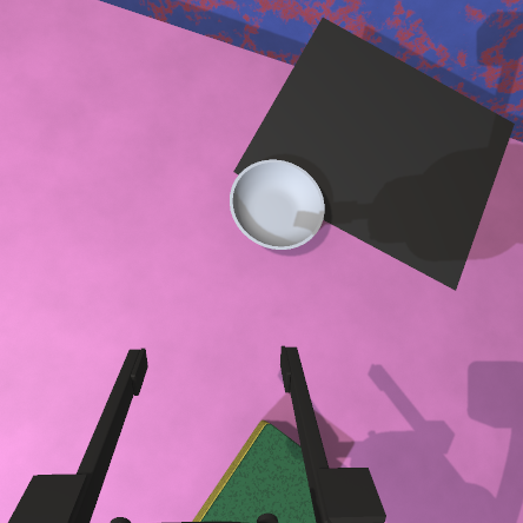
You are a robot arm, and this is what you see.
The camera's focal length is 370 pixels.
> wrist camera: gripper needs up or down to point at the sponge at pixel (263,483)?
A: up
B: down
B
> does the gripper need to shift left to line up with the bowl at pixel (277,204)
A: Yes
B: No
B
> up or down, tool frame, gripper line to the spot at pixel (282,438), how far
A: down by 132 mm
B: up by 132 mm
A
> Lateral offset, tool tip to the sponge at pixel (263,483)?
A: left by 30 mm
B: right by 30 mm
B
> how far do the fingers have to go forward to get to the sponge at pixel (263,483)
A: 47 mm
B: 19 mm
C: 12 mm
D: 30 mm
A
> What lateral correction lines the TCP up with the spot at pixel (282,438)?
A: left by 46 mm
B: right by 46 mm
B
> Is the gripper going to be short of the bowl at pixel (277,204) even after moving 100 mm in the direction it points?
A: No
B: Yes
B
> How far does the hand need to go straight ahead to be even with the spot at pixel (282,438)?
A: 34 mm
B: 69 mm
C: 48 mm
B
